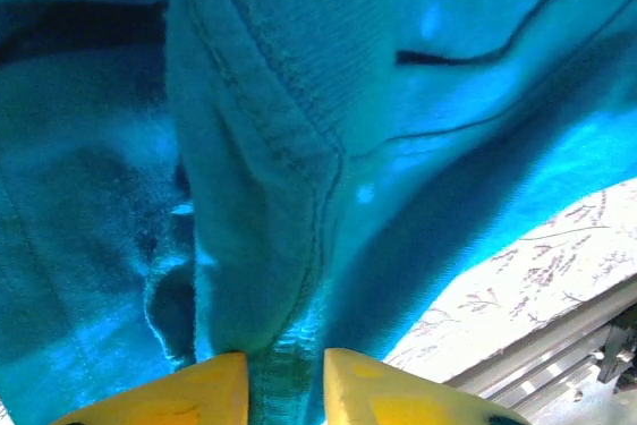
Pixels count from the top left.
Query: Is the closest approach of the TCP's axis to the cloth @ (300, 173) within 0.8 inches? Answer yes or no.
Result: no
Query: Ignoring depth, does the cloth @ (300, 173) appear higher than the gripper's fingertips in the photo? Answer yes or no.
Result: yes
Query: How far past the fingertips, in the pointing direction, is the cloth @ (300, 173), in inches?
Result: 0.2
